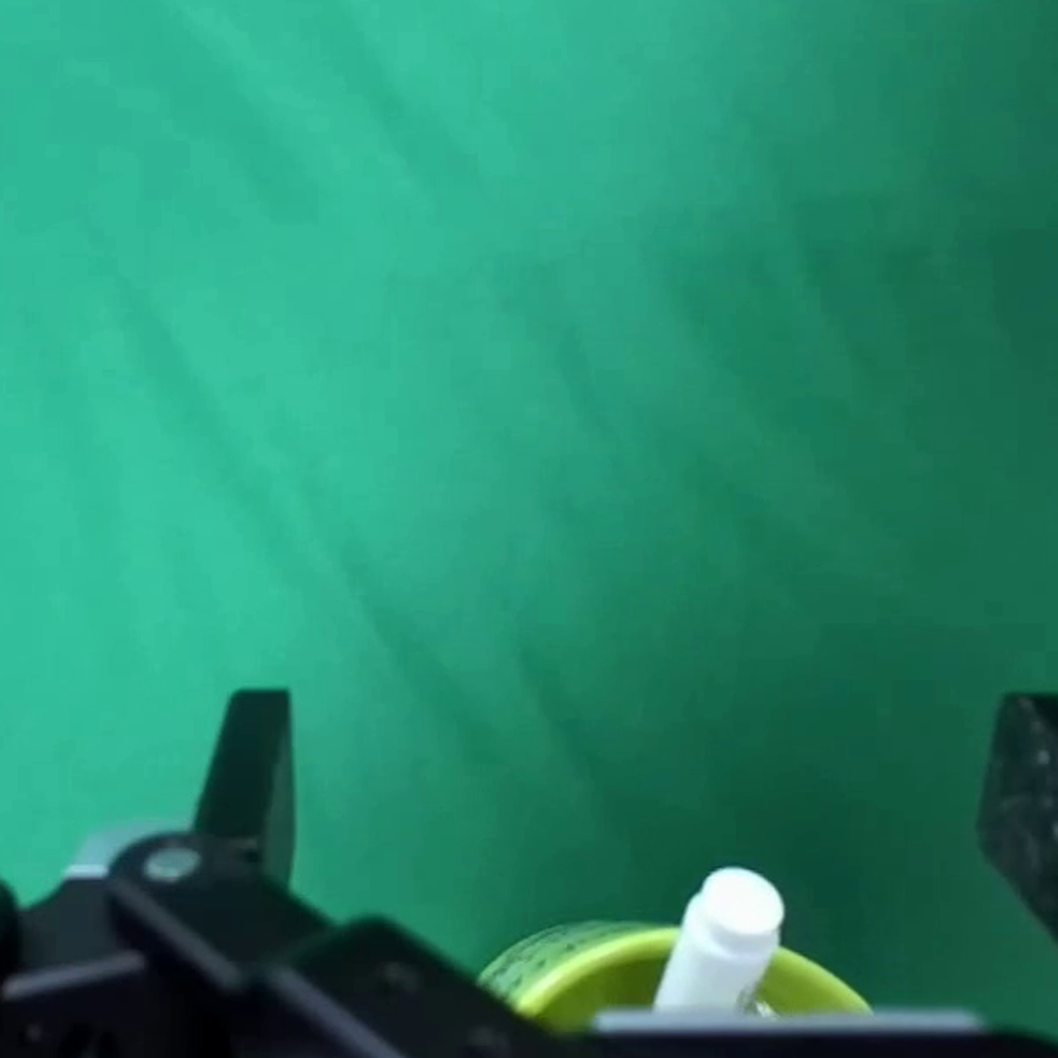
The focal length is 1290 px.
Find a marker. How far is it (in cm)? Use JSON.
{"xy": [720, 940], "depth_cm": 19.8}
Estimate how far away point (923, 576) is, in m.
0.334
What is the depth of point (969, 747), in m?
0.325
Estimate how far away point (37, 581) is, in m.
0.331
